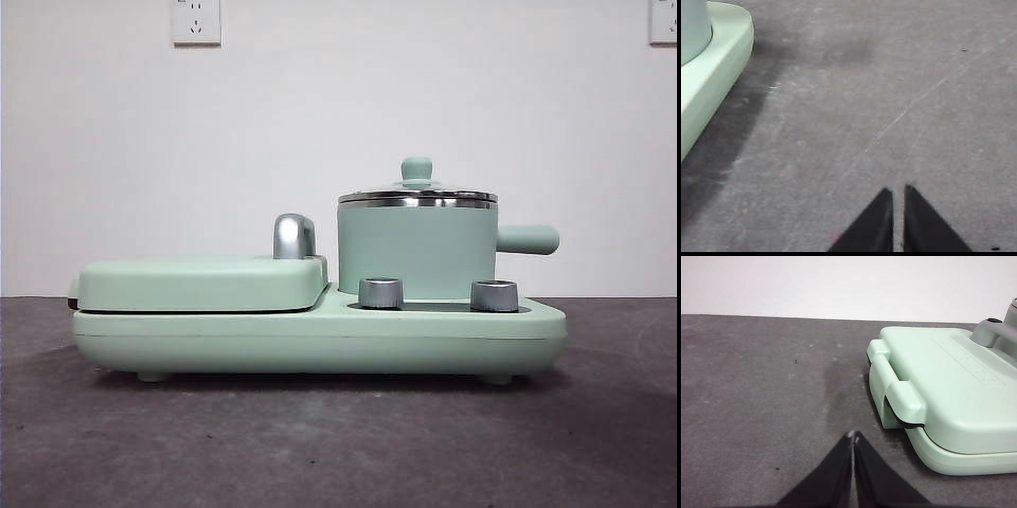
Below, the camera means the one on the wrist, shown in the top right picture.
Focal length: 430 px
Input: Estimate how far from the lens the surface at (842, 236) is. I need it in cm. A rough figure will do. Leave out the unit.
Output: 10
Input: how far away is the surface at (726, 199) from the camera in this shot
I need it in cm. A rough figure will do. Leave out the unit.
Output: 29
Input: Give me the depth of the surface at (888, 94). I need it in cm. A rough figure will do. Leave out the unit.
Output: 37
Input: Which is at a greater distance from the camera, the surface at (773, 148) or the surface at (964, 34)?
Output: surface at (964, 34)
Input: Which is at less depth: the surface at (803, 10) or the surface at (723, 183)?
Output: surface at (723, 183)
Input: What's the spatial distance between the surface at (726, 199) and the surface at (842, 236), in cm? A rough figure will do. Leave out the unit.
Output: 21
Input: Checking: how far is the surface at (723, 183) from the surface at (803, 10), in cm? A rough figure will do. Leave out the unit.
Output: 29
